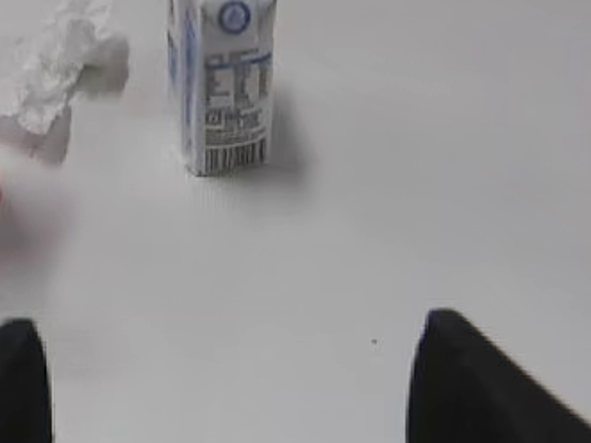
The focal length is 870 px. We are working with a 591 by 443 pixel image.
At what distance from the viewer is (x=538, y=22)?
1.705ft

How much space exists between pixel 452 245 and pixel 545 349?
63 millimetres

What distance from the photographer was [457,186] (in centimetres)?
43.4

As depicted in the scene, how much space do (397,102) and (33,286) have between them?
21.3 cm

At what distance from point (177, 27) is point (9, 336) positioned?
0.30 m

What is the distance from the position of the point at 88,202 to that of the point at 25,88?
0.237ft

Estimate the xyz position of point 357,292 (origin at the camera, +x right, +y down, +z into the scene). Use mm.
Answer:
(28, 31, 391)

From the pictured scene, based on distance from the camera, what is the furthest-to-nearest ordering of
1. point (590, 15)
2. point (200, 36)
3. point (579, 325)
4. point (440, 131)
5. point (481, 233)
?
point (590, 15) > point (440, 131) > point (481, 233) > point (579, 325) > point (200, 36)

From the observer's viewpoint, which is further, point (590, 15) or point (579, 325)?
point (590, 15)

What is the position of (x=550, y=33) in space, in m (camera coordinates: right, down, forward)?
(0.147, -0.109, 0.514)

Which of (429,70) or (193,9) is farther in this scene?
(429,70)

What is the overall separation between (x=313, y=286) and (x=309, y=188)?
5.8 cm

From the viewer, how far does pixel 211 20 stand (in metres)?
0.35

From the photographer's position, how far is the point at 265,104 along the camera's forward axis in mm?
398

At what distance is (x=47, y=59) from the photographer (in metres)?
0.45

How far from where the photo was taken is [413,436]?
0.12 metres

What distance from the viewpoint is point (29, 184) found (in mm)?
416

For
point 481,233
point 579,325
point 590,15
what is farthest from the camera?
point 590,15

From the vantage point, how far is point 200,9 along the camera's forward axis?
0.35m

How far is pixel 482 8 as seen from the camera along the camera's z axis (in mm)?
525

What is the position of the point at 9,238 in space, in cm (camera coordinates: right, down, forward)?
(-13.1, 0.8, 39.6)

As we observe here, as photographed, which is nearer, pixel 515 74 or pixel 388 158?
pixel 388 158

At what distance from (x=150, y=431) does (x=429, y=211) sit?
0.555 ft
